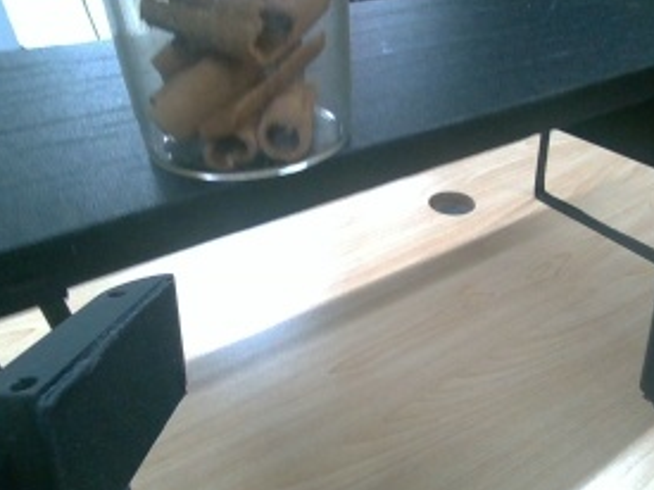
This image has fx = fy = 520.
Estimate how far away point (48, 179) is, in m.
0.144
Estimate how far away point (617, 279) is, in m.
0.445
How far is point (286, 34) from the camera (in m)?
0.127
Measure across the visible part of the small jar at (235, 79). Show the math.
Physical span: about 6.0 cm
Endpoints: (124, 79), (348, 79)
Span in the image = 348 - 124 = 224 px
